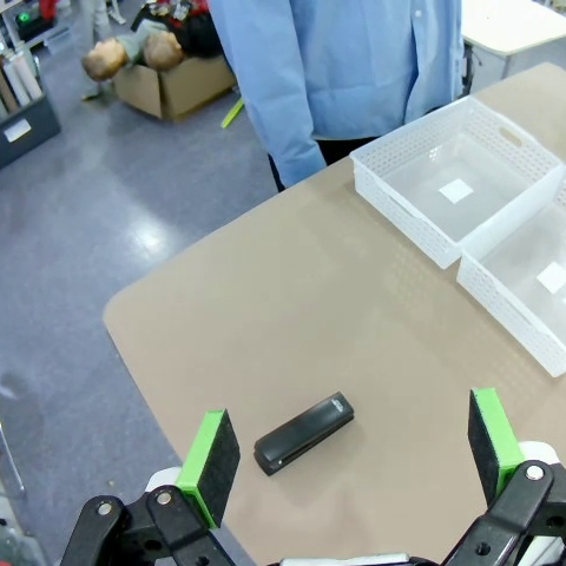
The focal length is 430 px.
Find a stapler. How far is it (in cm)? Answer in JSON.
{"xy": [304, 433], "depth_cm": 43.3}
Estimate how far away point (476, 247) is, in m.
0.546
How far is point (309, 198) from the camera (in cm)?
65.4
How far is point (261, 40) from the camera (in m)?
0.540
